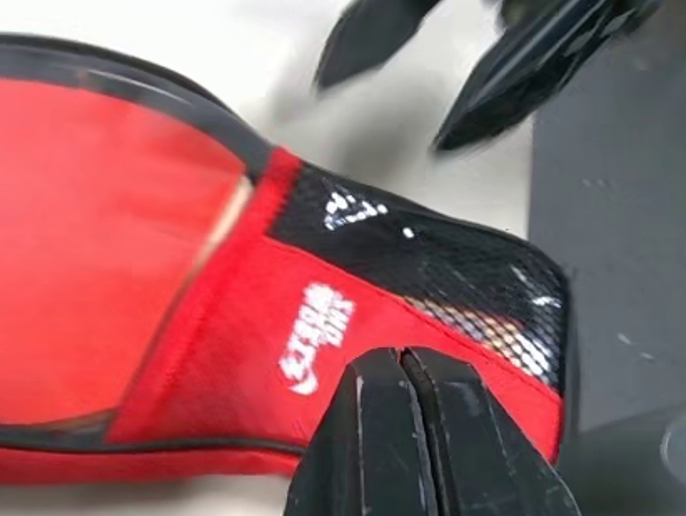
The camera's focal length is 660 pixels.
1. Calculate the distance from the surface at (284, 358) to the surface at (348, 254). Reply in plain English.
The 3D distance between the surface at (284, 358) and the surface at (348, 254) comes to 4.6 centimetres.
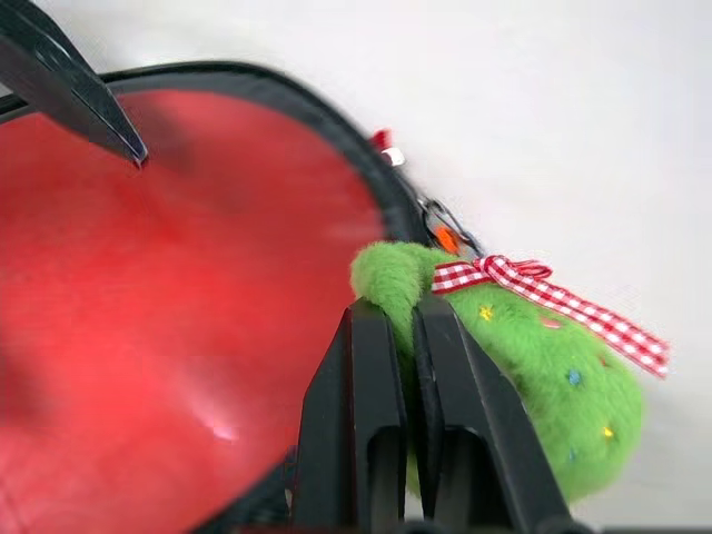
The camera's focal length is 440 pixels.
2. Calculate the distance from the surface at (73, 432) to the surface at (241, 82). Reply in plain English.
The 3D distance between the surface at (73, 432) and the surface at (241, 82) comes to 14.3 centimetres.
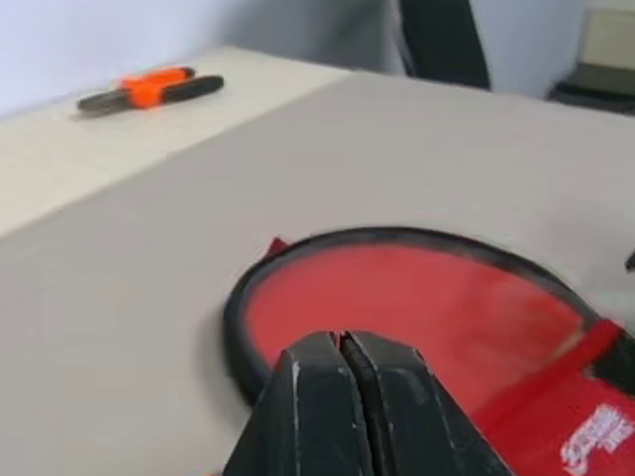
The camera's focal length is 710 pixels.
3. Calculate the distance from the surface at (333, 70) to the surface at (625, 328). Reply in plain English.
The 3D distance between the surface at (333, 70) and the surface at (625, 328) comes to 53.1 centimetres.
